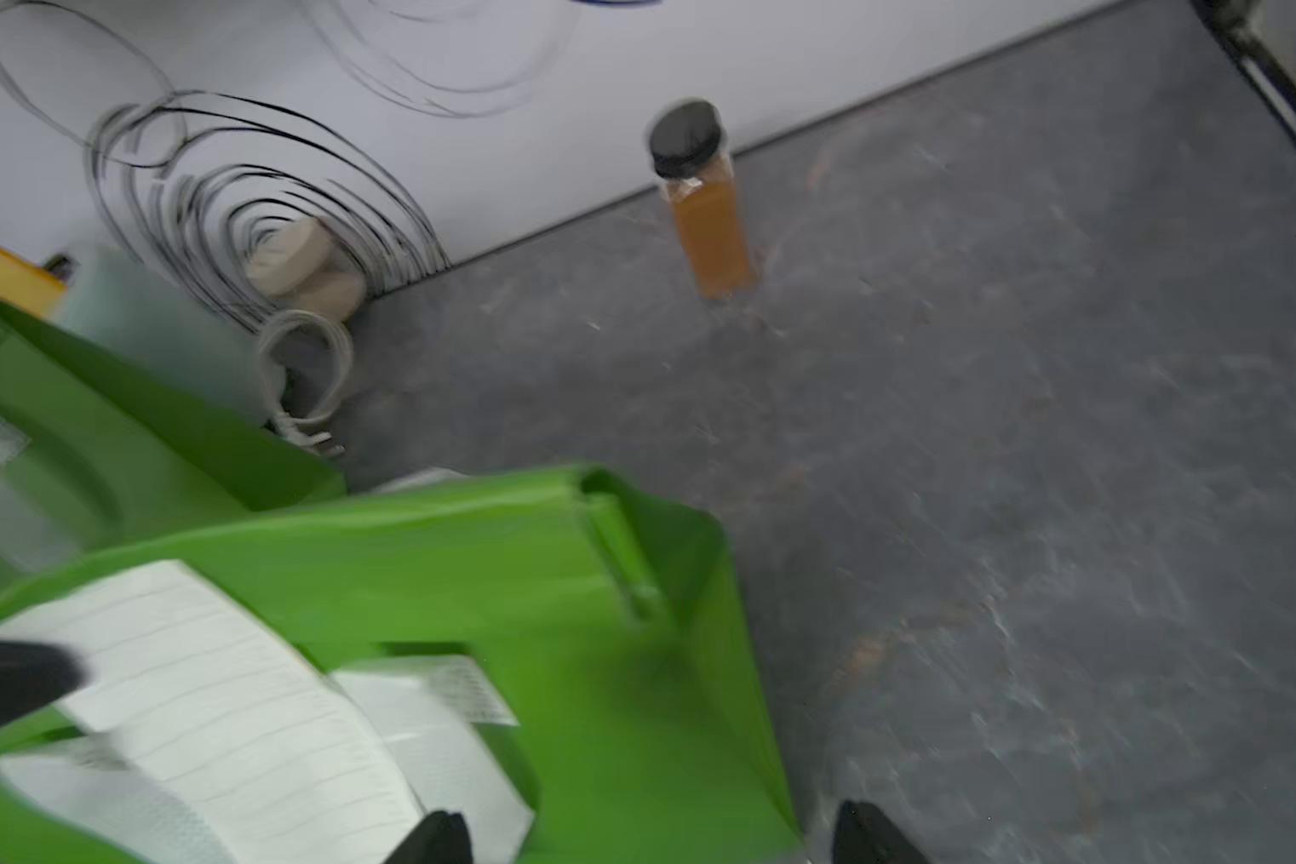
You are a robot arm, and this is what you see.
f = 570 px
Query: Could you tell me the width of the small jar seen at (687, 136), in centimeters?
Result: Somewhere near 3.9 centimeters.
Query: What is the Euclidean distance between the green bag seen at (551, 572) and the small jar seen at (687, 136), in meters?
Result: I'd say 0.292 meters.
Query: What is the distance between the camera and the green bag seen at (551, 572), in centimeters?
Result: Around 11.1 centimeters.
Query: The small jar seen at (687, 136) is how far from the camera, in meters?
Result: Roughly 0.316 meters.
